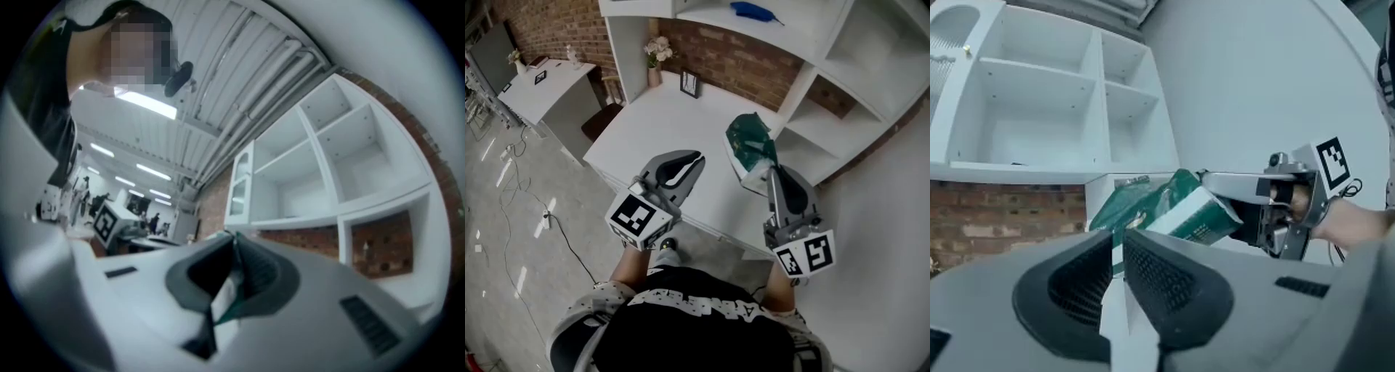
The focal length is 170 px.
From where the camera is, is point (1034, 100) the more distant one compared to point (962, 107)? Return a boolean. true
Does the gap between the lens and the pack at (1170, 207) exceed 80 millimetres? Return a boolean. true
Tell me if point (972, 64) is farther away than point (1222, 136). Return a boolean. false
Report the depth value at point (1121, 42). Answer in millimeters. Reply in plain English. Approximately 595 millimetres.
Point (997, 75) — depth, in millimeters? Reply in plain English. 289 millimetres from the camera.
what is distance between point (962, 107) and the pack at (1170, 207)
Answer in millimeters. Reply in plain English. Roughly 509 millimetres.
